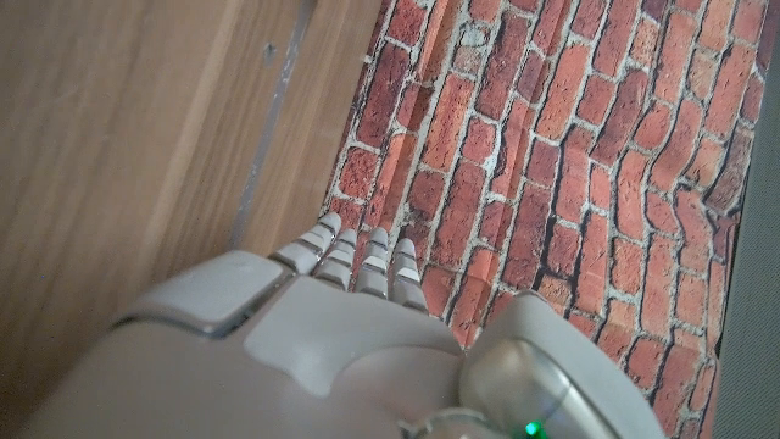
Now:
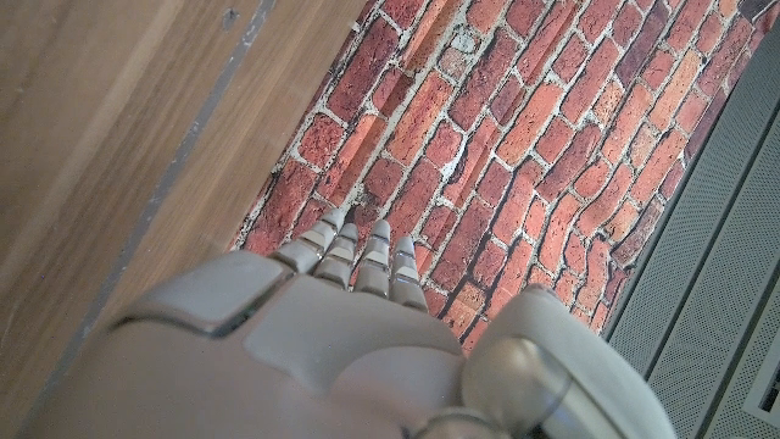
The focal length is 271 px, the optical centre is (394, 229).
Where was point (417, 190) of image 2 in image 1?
[464, 193]
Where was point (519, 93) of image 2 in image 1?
[544, 65]
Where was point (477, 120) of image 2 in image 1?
[506, 105]
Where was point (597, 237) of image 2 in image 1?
[680, 188]
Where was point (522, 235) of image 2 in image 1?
[591, 209]
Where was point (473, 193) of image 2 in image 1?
[523, 179]
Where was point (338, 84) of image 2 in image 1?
[362, 116]
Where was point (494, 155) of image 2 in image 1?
[534, 135]
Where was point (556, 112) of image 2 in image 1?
[589, 71]
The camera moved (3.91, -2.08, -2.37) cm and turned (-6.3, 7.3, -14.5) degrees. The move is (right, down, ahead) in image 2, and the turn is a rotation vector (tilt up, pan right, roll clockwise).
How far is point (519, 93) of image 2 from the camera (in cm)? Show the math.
Same point in image 1: (544, 65)
Lens distortion: small, but non-square pixels can throw off triangulation
Depth ≈ 56.6 cm
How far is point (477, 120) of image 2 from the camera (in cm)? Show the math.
Same point in image 1: (506, 105)
Lens distortion: small, but non-square pixels can throw off triangulation
Depth ≈ 55.9 cm
